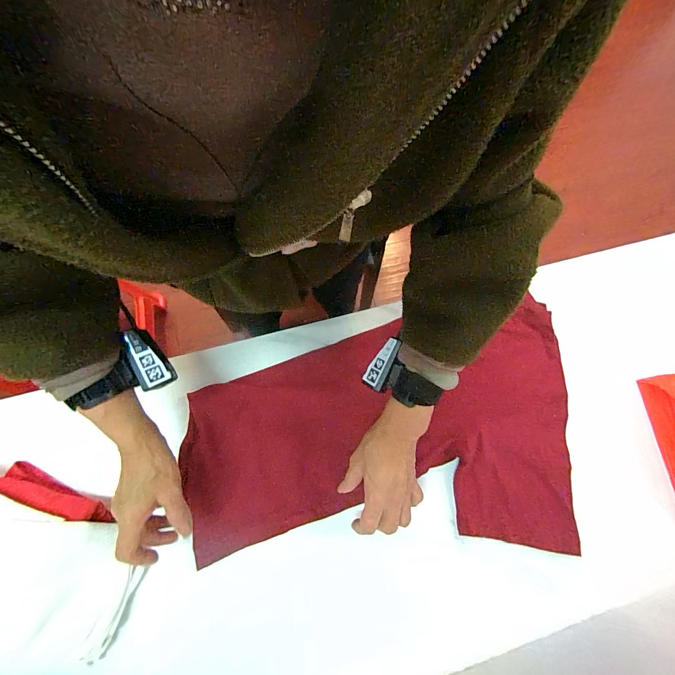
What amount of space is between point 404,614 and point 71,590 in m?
0.403

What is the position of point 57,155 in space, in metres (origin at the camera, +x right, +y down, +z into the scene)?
(-0.139, -0.090, 0.153)

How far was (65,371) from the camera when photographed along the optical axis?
11.54 inches

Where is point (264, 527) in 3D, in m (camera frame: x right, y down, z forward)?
(-0.097, 0.252, 0.410)

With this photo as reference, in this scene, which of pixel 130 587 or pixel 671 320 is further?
pixel 671 320

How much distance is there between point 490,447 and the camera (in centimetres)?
44.7

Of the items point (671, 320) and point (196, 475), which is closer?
point (196, 475)

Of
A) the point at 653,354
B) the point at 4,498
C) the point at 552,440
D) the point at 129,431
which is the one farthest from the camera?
the point at 653,354

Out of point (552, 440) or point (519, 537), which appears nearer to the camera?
point (519, 537)

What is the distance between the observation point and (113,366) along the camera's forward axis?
314 mm

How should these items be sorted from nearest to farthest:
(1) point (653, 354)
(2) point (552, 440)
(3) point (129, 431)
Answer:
(3) point (129, 431) < (2) point (552, 440) < (1) point (653, 354)

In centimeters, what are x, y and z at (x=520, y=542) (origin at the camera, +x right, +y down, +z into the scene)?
(24.0, 26.9, 40.6)

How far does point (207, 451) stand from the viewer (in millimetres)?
428

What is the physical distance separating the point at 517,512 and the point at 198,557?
1.383 feet

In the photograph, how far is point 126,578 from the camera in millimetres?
370

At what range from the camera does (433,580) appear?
0.407 m

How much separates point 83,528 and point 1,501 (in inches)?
3.74

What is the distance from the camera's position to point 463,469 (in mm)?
440

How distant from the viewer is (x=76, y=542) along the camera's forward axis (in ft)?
1.193

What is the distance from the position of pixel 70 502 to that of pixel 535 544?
590mm

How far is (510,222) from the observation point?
0.868 feet

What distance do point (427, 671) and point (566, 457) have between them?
32.7cm

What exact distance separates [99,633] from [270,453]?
26.1cm
